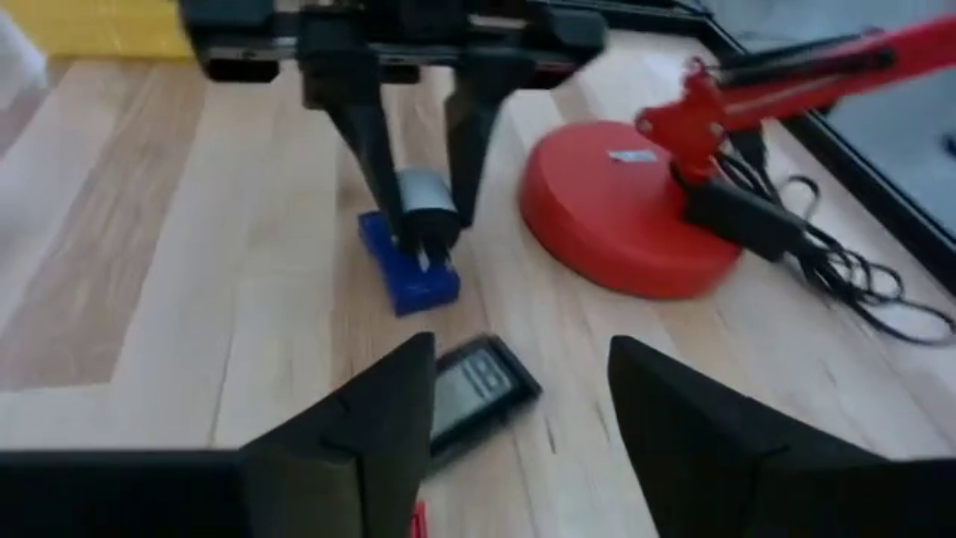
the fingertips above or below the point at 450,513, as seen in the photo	above
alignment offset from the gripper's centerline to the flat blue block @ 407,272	5 centimetres to the left / 3 centimetres down
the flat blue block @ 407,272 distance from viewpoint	24 centimetres
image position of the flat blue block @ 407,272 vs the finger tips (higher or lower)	higher
